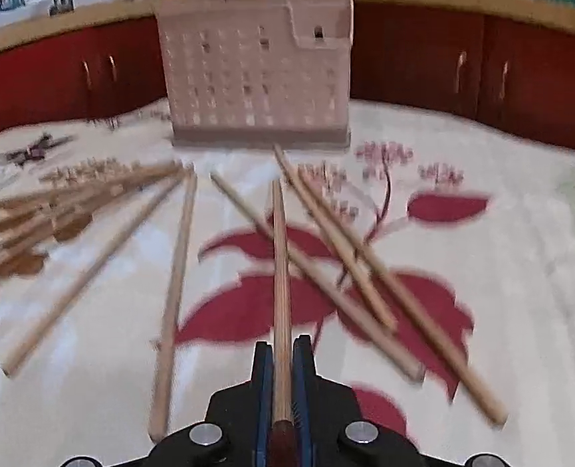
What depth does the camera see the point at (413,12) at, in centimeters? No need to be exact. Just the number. 63
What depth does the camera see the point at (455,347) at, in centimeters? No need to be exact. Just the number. 18
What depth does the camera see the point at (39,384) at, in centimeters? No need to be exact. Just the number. 16
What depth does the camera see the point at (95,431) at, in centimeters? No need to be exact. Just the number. 14
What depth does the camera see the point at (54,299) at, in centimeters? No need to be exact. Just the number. 21
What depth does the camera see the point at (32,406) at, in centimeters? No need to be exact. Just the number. 15
